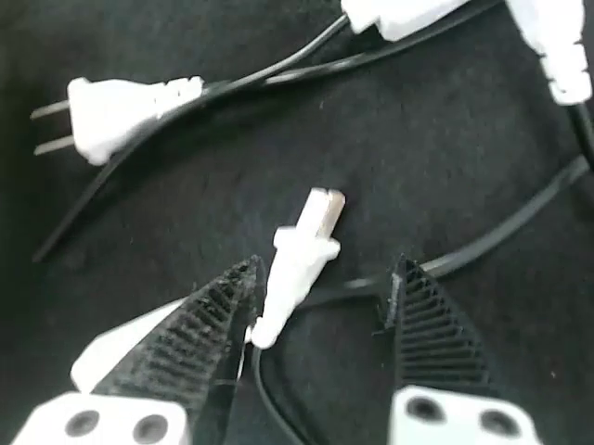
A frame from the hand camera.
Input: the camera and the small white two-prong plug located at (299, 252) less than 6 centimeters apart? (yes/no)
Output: No.
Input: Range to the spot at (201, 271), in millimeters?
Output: About 149 millimeters.
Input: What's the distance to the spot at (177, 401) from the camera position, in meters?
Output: It's roughly 0.082 meters from the lens.
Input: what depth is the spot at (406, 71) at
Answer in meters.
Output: It's roughly 0.133 meters from the lens.
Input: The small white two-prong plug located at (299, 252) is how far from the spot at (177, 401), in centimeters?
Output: Around 6.4 centimeters, point to point.
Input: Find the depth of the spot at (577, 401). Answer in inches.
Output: 5.9 inches from the camera.
